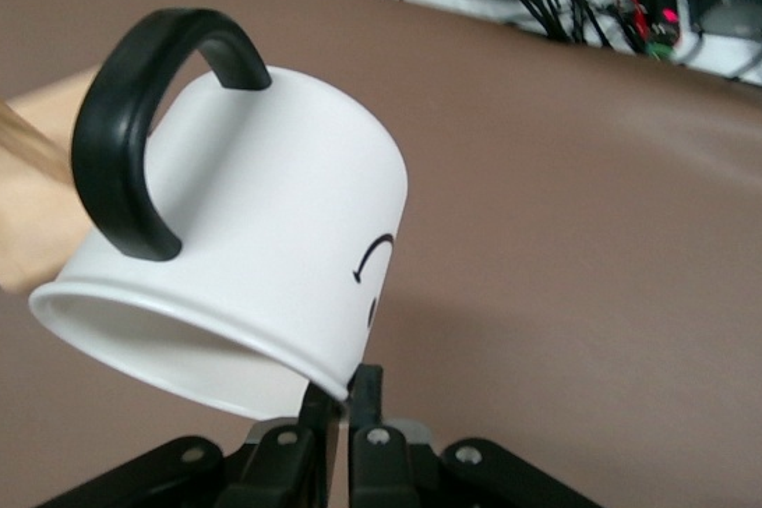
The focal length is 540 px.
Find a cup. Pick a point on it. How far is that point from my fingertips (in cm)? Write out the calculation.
Where the fingertips would meet: at (345, 415), depth ≈ 16.4 cm
Cup: at (225, 281), depth ≈ 12.5 cm
Ahead = object depth - fingertip depth = 12.5 - 16.4 = -3.9 cm
Right of the fingertips ≈ -2.5 cm
Down from the fingertips ≈ -4.6 cm
Total distance = √(ahead² + right² + down²) = √((-3.9)² + (-2.5)² + (-4.6)²) = 6.5 cm
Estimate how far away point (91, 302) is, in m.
0.147
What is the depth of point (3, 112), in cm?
36.1
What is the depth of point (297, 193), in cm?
14.0
